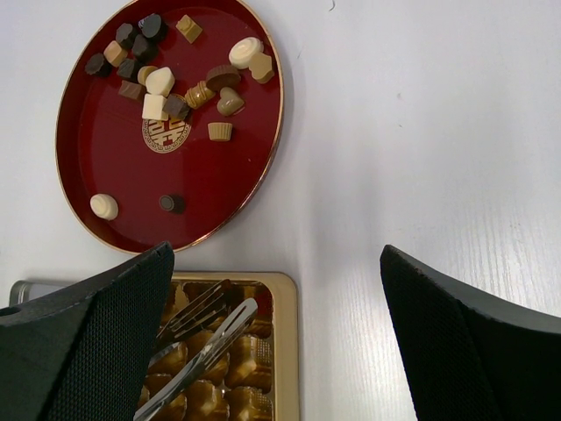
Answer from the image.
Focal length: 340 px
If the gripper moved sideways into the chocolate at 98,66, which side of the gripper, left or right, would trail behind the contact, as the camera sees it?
right
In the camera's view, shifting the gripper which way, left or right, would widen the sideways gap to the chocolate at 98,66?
right
